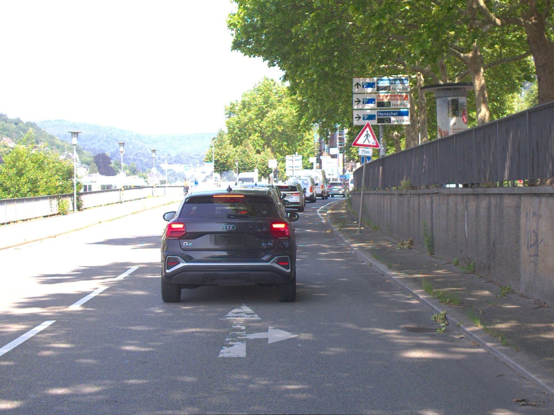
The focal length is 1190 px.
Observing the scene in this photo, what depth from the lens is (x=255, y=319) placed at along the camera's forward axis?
13.5 meters

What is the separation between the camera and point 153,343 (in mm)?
11457

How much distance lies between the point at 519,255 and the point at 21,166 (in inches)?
1720

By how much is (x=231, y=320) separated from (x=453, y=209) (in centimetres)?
955

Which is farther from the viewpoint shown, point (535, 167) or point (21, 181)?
point (21, 181)

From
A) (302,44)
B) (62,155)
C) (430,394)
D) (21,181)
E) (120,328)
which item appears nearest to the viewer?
(430,394)

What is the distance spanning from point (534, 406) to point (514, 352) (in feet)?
7.70

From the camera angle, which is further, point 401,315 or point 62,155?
point 62,155

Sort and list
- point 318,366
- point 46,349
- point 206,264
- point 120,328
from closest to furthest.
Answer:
point 318,366
point 46,349
point 120,328
point 206,264

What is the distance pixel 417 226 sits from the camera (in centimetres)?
2747

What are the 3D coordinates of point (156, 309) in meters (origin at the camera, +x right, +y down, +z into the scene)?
(-1.48, 1.24, 14.56)

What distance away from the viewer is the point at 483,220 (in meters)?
18.8

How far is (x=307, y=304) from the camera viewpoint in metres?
15.3

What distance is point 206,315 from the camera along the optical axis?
1387 cm

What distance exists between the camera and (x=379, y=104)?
44070 mm

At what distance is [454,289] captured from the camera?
15933 mm

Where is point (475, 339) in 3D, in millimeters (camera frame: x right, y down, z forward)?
(1970, 1305, 11784)

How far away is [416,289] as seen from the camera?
17159 millimetres

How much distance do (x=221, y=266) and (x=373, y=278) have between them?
4980 millimetres

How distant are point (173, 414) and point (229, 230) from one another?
23.0 feet

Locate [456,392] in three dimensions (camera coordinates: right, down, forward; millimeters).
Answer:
(1321, 1351, 8742)

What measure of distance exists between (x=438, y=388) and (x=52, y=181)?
49.8m

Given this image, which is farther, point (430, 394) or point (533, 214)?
point (533, 214)
